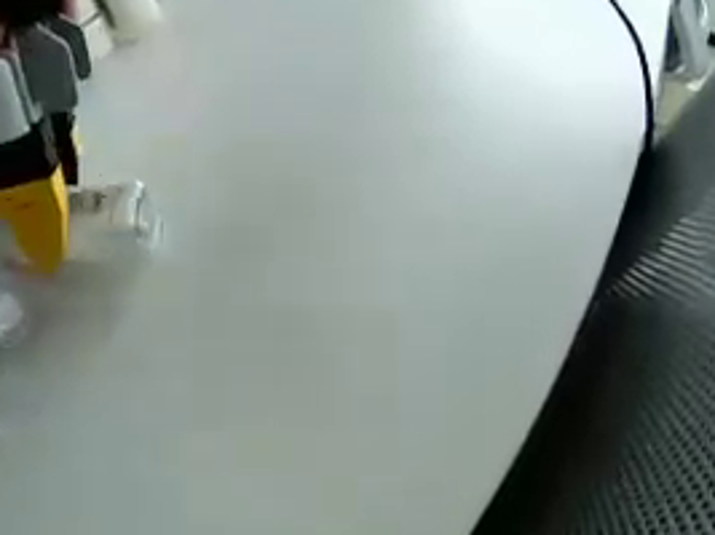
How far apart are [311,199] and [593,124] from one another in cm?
15.0

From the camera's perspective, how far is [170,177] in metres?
0.261

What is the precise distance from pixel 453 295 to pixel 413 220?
0.130 feet

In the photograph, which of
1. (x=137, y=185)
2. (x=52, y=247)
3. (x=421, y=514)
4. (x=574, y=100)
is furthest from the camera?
(x=574, y=100)

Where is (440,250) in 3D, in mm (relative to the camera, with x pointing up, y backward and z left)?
(7, -213, -32)

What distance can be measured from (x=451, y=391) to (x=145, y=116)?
236 millimetres

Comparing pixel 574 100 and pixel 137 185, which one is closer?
pixel 137 185

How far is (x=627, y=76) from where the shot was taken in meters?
0.297

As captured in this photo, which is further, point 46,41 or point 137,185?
point 137,185

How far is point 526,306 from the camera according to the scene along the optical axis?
0.194 m

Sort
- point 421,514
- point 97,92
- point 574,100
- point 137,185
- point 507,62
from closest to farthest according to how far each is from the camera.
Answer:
1. point 421,514
2. point 137,185
3. point 574,100
4. point 507,62
5. point 97,92

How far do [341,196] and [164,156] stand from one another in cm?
10.0

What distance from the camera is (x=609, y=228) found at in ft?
0.710

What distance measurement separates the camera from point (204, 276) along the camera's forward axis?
21.5 cm

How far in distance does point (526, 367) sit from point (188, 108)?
0.229 metres

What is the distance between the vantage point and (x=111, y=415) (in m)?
0.177

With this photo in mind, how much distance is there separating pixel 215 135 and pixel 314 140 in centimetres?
5.4

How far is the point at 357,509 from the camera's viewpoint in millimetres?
151

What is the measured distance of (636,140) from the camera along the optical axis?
10.02 inches

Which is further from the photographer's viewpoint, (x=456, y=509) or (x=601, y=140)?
(x=601, y=140)

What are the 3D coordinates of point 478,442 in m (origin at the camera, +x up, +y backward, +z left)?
(-0.050, -0.163, -0.038)

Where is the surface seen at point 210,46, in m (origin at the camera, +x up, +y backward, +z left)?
(0.154, -0.359, 0.090)

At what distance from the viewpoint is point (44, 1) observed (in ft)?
0.556
